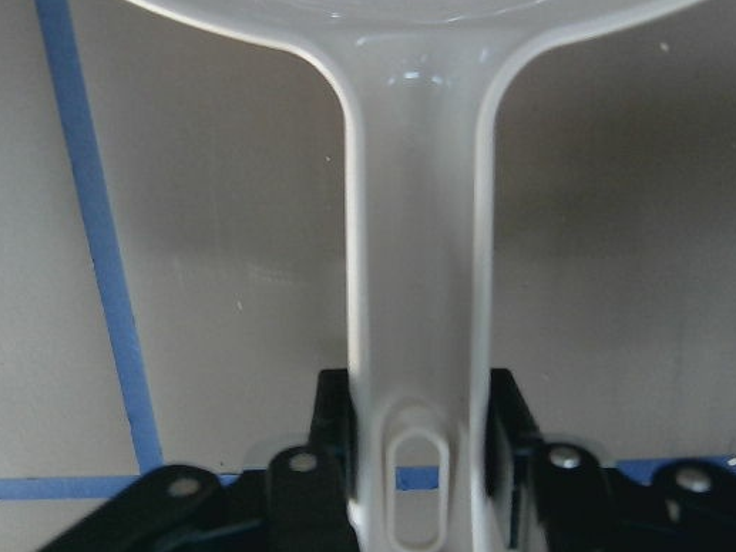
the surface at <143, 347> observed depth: 229 mm.
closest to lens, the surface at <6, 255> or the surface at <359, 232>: The surface at <359, 232>.
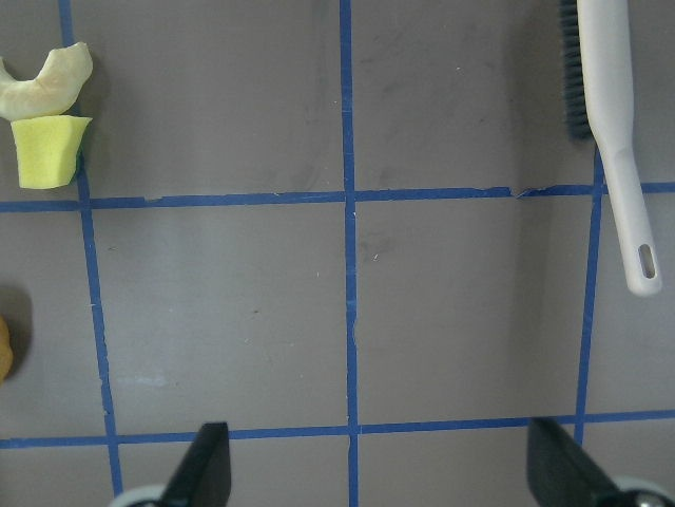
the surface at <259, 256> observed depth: 462 mm.
